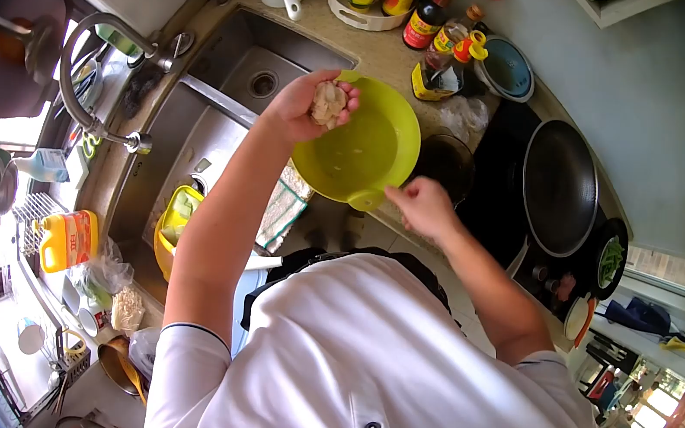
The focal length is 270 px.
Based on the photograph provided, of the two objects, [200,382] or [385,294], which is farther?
[385,294]

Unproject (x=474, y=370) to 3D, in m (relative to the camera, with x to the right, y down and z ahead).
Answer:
(0.118, 0.141, 0.187)

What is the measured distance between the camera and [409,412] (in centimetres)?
16.7

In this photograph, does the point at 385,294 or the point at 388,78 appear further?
the point at 388,78

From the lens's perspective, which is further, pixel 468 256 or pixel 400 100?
pixel 400 100

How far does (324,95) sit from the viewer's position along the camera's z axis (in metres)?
0.336

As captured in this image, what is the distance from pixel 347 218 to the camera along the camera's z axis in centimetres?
134.8

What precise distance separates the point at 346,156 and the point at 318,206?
851 mm

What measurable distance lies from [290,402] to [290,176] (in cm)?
44.9

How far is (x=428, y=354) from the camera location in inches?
8.49

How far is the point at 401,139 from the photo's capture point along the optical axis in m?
0.517

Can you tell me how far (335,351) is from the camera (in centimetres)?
23.7

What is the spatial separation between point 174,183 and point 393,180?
0.695m

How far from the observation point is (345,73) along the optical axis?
1.460 feet

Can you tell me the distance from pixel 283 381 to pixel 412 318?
0.145 m

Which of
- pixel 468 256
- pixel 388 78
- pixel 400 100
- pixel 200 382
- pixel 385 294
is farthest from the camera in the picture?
pixel 388 78

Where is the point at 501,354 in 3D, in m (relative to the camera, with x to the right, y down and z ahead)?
(0.248, 0.220, 0.318)

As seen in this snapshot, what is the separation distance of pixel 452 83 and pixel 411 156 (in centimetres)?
22.1

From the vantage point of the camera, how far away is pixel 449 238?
0.346 meters

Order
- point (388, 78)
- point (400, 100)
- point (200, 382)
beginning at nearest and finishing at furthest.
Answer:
point (200, 382) < point (400, 100) < point (388, 78)

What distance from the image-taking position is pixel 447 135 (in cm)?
50.4

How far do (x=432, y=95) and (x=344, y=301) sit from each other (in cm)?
45.1

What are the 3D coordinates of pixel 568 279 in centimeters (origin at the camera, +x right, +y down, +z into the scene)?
(73.9, 21.2, 61.4)
